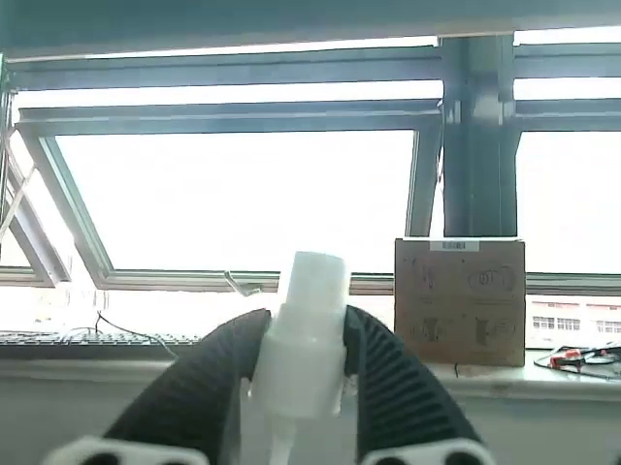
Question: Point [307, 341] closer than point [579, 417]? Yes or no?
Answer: yes

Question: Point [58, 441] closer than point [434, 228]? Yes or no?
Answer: yes

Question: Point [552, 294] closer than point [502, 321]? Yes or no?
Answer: no

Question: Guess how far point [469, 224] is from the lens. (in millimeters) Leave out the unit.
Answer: 825

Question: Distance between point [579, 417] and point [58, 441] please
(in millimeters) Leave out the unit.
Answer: 740

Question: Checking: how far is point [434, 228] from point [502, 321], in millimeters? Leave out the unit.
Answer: 409

